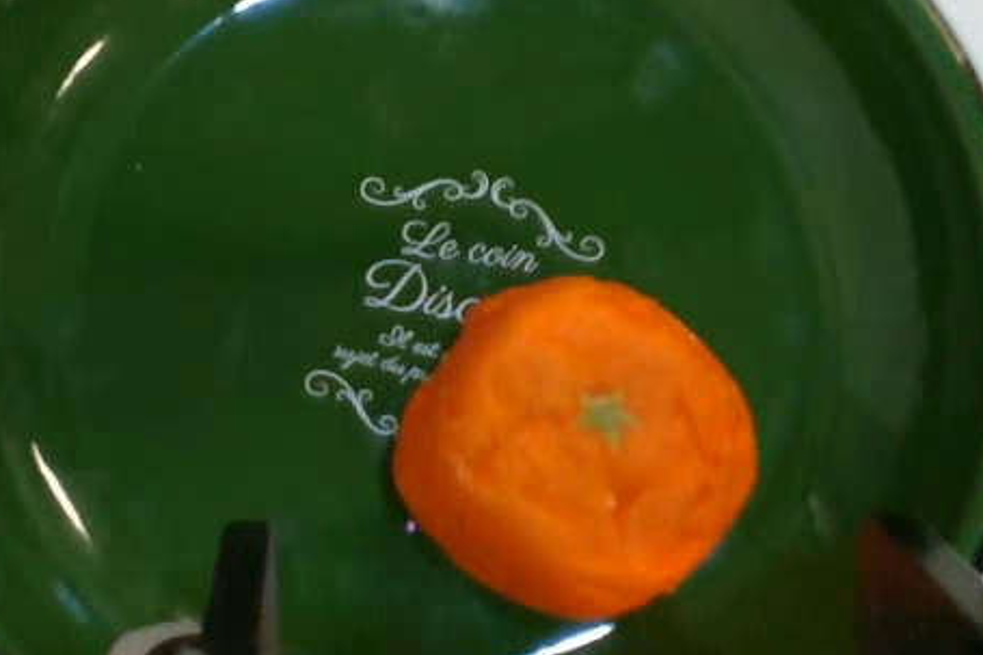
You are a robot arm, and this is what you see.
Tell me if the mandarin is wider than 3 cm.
Yep

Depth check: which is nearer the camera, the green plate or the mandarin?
The mandarin, it seems.

